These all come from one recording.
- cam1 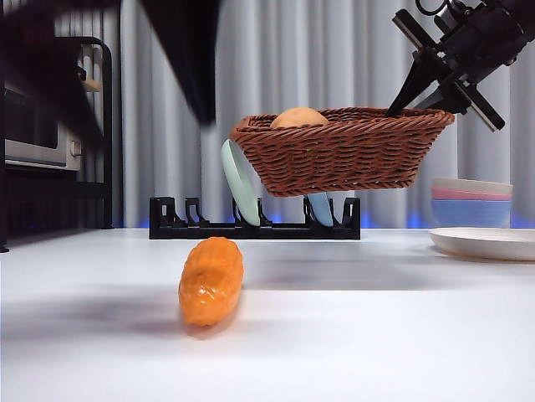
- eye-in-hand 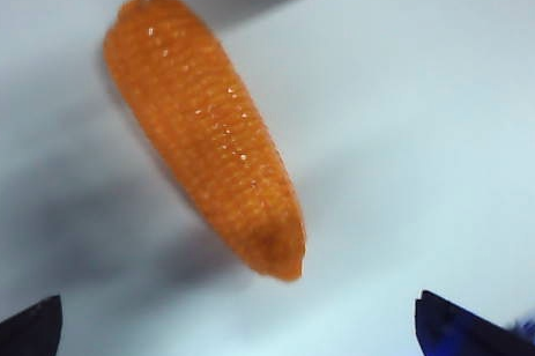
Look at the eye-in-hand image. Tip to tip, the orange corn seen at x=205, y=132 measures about 141 millimeters.
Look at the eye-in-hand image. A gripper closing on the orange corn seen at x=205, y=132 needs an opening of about 45 millimeters.
